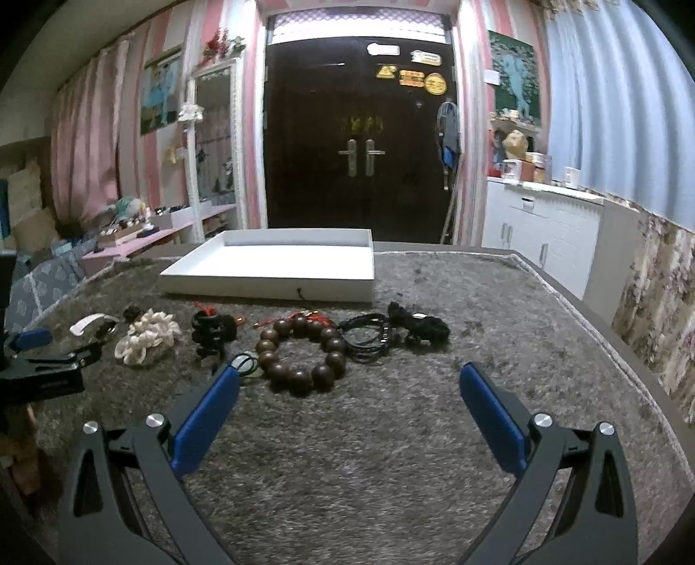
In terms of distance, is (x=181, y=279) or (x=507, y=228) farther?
(x=507, y=228)

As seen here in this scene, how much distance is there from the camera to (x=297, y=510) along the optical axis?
0.114 m

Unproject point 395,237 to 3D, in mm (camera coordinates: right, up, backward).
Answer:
(357, 364, -2005)

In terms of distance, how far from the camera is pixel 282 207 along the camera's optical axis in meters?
1.947

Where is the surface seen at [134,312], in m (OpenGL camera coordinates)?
(-0.299, -0.038, -0.285)

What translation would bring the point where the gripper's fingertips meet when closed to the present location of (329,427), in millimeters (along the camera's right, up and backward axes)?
(-15, -67, -46)

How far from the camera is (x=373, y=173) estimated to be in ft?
5.934

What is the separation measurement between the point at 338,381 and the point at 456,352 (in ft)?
0.401

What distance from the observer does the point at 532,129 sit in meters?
1.258

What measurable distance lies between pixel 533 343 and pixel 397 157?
1.800 metres

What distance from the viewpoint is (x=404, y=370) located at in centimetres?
23.1

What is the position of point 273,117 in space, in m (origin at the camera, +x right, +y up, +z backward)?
(-0.560, 1.254, -1.657)

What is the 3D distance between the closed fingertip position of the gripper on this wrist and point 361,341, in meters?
0.146

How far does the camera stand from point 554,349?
0.234 meters

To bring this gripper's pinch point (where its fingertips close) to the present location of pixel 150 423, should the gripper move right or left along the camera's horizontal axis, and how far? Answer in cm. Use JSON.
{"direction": "left", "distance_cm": 6.1}

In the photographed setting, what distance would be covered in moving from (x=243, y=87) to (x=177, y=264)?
1.603 metres

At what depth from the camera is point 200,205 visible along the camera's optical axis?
5.463 ft

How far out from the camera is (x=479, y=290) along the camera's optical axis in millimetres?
372

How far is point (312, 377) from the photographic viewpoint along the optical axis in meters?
0.213

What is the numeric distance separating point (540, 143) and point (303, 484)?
6.940 feet

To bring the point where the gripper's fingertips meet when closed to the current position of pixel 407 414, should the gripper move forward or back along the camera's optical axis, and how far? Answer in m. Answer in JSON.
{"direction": "forward", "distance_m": 0.054}

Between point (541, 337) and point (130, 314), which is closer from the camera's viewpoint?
point (541, 337)

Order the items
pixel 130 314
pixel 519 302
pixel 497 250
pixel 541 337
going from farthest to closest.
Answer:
pixel 497 250 → pixel 519 302 → pixel 130 314 → pixel 541 337

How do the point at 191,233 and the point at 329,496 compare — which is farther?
the point at 191,233

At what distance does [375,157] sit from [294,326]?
178.2 centimetres

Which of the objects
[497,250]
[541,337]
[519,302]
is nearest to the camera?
[541,337]

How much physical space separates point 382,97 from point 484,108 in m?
0.727
